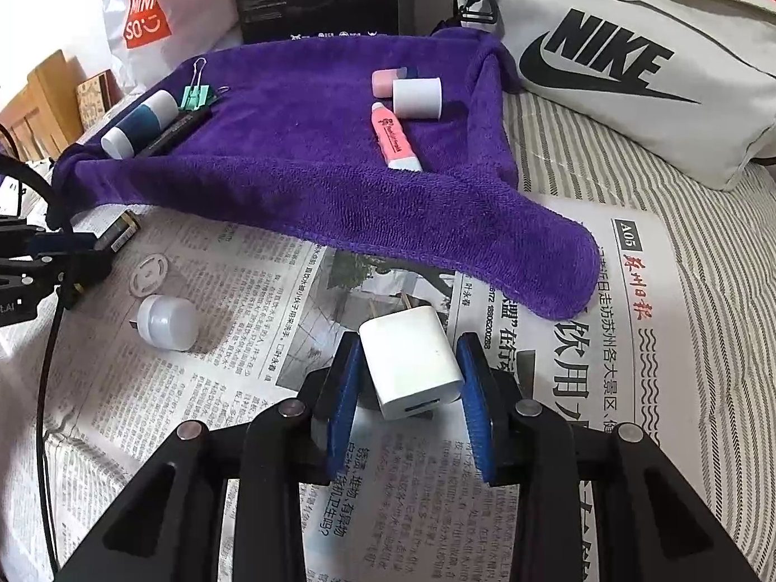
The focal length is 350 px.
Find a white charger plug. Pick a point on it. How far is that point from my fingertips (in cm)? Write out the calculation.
Where the fingertips would meet: pixel (413, 351), depth ≈ 12.9 cm
White charger plug: pixel (409, 364), depth ≈ 10.0 cm
Forward = object depth - fingertip depth = 10.0 - 12.9 = -2.9 cm
Right of the fingertips ≈ -0.1 cm
Down from the fingertips ≈ -0.4 cm
Total distance = √(forward² + right² + down²) = √((-2.9)² + (-0.1)² + (-0.4)²) = 2.9 cm
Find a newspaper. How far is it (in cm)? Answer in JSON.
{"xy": [268, 333], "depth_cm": 13.1}
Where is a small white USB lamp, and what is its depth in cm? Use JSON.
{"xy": [168, 322], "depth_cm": 11.2}
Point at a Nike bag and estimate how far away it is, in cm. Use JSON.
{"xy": [643, 48], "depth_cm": 16.4}
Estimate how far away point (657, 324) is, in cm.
12.4
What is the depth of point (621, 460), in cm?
5.5
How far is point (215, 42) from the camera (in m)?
0.330
